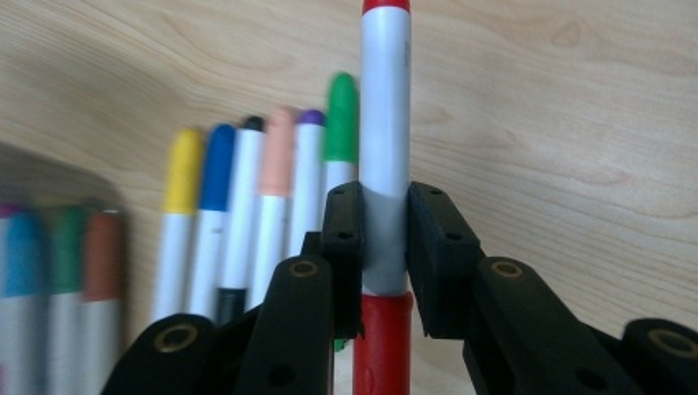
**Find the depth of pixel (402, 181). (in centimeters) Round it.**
around 10 centimeters

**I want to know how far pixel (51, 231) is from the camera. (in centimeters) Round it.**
around 20 centimeters

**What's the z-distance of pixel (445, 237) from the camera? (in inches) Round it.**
around 3 inches

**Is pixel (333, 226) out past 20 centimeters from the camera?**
no

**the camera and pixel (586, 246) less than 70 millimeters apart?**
no

